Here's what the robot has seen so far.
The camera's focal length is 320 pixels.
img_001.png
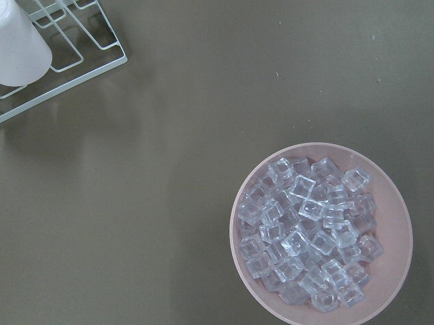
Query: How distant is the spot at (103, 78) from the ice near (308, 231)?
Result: That's roughly 35.7 cm.
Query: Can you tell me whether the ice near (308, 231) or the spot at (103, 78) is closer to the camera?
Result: The ice near (308, 231), it seems.
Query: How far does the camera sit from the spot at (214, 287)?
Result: The spot at (214, 287) sits about 41.7 cm away.
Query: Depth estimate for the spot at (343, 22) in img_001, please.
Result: The depth is 49.1 cm.
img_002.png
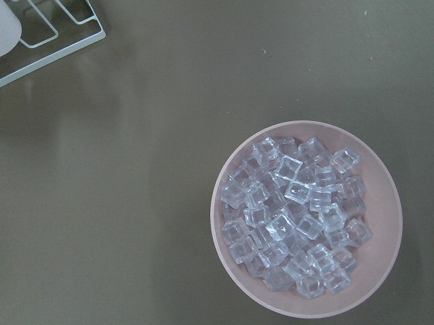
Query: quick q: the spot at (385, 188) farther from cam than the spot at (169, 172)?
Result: no
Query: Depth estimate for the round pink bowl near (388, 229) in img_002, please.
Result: It's roughly 33.8 cm from the lens.
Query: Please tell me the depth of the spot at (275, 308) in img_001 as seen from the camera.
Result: It's about 33.7 cm away.
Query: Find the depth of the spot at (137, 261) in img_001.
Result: 42.1 cm.
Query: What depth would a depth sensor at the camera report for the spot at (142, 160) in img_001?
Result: 44.5 cm or so.
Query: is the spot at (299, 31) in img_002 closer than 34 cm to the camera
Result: no
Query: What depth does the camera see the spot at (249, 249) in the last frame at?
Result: That's 34.3 cm.
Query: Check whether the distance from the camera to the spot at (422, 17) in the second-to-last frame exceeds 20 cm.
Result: yes
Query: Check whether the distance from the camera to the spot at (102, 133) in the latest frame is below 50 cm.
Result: yes
